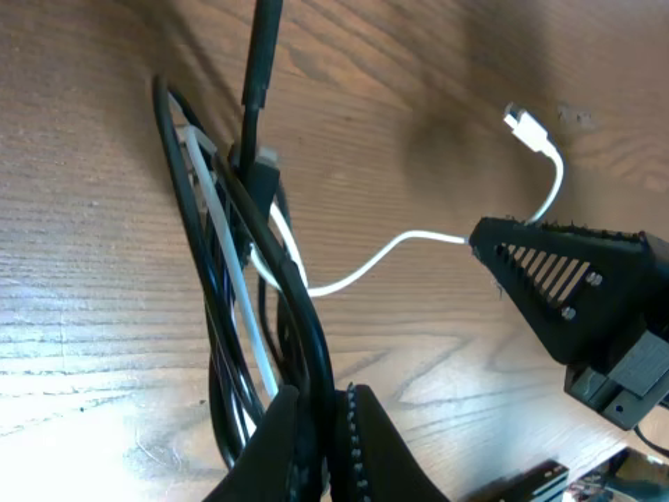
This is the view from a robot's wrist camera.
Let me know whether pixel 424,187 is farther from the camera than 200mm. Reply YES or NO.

YES.

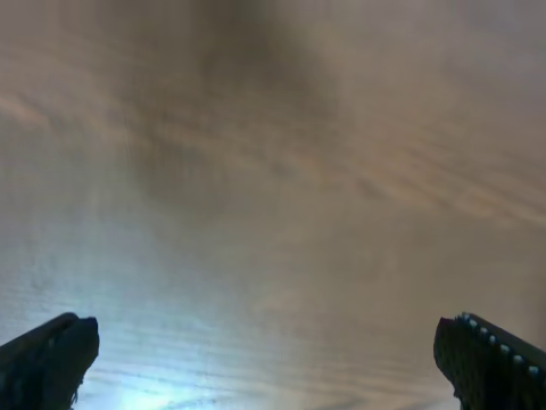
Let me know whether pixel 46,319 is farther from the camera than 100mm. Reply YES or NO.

YES.

